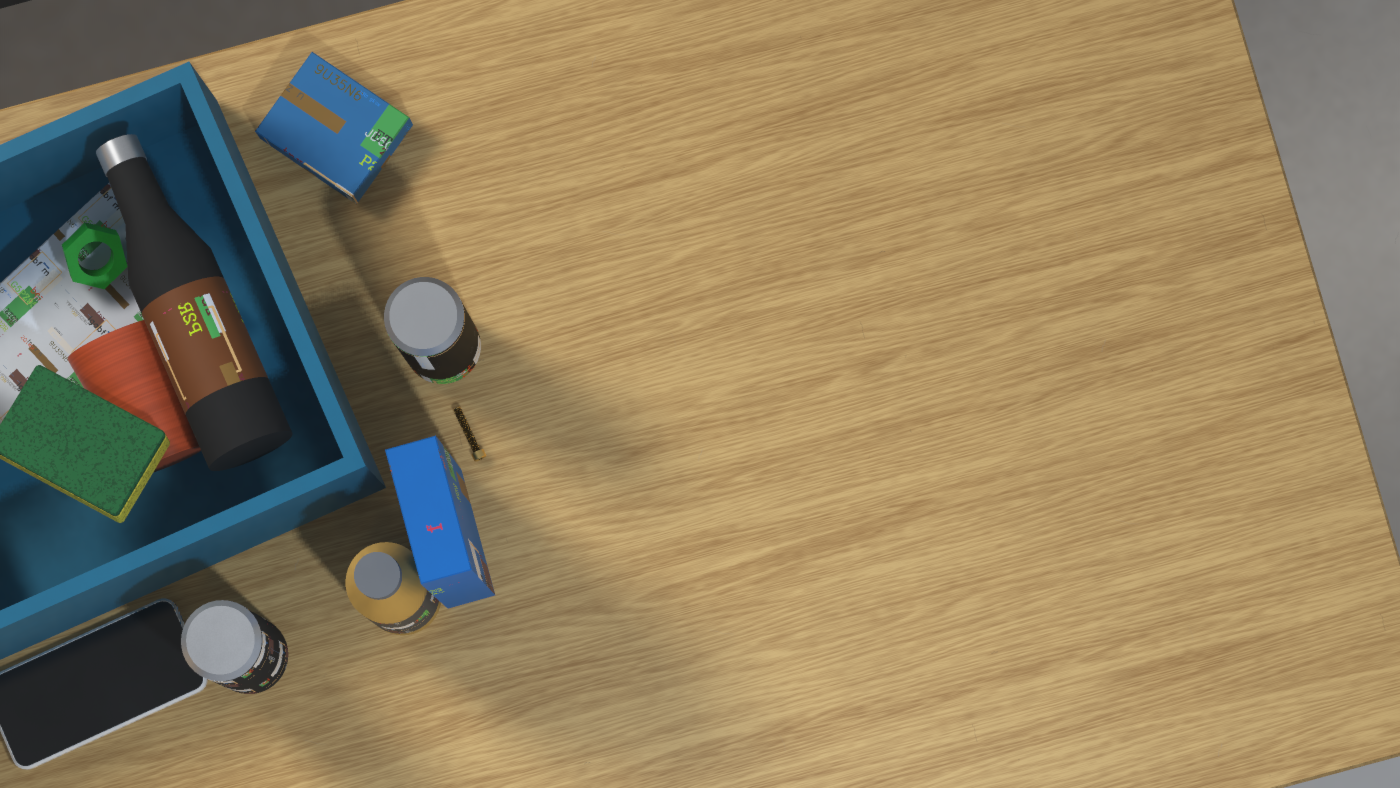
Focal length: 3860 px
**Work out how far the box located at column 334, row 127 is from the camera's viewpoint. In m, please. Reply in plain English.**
Estimated at 2.68m.

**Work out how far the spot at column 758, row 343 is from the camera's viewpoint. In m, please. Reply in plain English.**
Estimated at 2.67m.

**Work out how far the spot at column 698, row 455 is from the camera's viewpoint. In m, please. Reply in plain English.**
Estimated at 2.66m.

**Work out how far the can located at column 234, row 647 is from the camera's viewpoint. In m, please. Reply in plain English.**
Estimated at 2.52m.

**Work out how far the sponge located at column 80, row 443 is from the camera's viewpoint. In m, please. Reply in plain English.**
Estimated at 2.56m.

